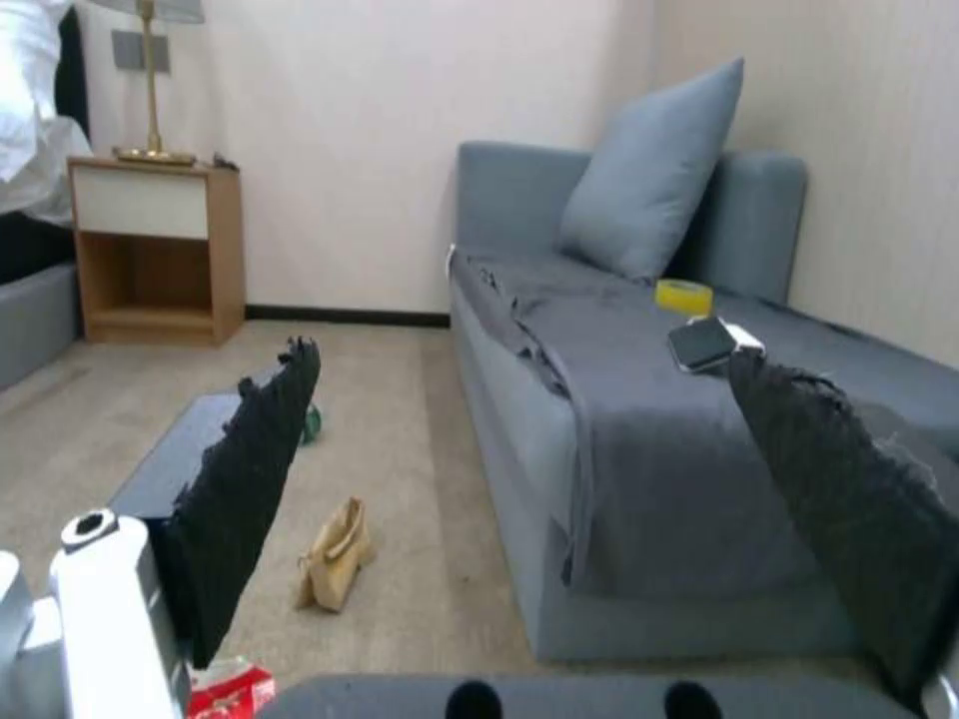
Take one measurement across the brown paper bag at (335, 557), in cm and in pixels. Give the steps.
Actual span ≈ 7.5 cm
Endpoints: (313, 544), (356, 571)
Span in the image = √((356 - 313)² + (571 - 544)²) = 51 px
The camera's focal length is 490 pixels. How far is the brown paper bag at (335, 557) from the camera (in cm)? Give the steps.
Depth = focal length × actual span / span in the image = 490 × 7.5 / 51 = 72.1 cm
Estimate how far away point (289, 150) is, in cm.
184.6
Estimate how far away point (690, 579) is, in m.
0.593
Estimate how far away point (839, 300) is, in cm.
109.3
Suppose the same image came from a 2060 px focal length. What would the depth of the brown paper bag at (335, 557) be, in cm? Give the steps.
Depth = focal length × actual span / span in the image = 2060 × 7.5 / 51 = 302.9 cm
